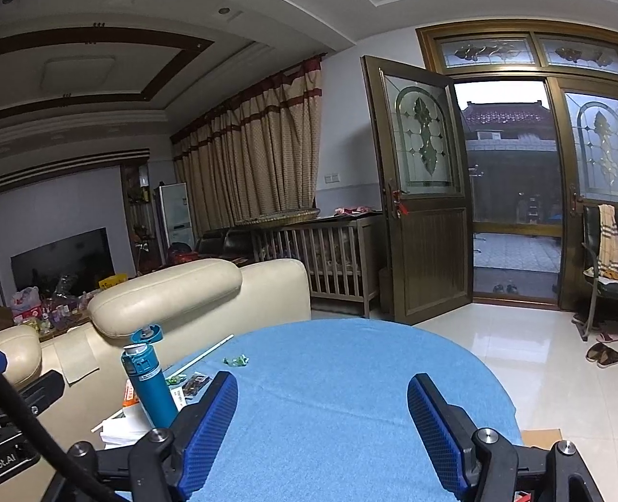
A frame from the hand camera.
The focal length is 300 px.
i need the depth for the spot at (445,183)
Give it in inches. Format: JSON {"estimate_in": 84.9}
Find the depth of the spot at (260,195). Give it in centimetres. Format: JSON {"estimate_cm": 350.0}
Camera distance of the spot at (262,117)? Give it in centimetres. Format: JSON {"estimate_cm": 330.4}
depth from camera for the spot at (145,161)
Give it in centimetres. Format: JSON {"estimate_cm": 393.4}
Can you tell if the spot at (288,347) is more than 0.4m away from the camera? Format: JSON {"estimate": true}
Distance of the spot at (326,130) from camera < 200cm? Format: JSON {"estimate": false}
